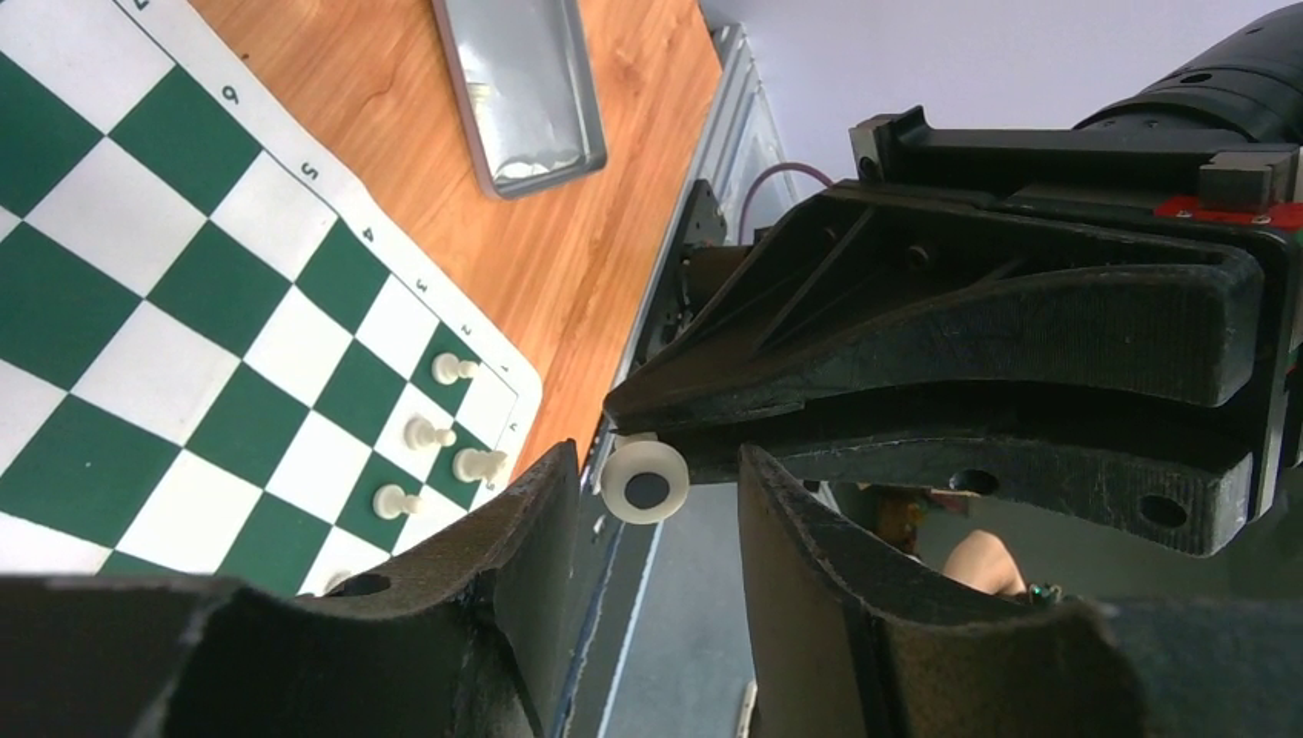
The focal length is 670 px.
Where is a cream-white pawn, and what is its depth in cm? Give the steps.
Pixel: (395, 503)
Edges: (374, 501), (424, 501)
Span in pixels = 424 - 374 = 50 px
Real span: about 2.2 cm
Depth = focal length * real span / span in pixels = 670 * 2.2 / 50 = 29.5 cm
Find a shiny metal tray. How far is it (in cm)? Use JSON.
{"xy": [513, 39], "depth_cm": 38.1}
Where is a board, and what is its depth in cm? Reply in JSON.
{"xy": [232, 319], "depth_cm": 24.7}
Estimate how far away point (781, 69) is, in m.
0.73
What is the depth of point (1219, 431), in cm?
11.6
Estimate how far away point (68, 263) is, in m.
0.20
